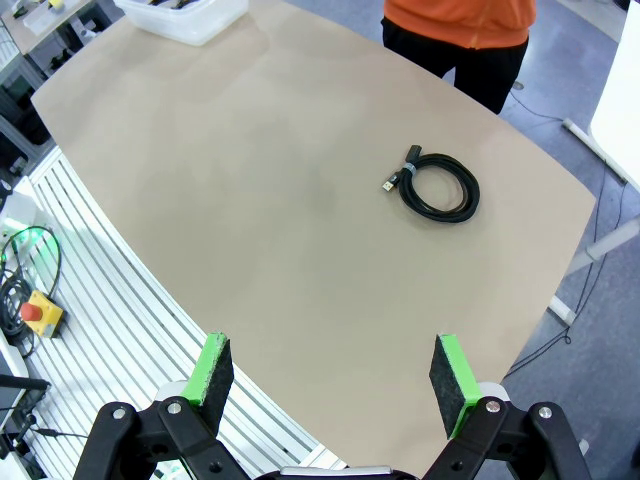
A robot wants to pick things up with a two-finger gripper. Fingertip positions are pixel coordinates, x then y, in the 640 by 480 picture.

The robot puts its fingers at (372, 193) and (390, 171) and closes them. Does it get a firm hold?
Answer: No

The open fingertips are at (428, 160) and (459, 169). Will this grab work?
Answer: No

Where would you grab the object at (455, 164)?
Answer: [[402, 213], [420, 190]]

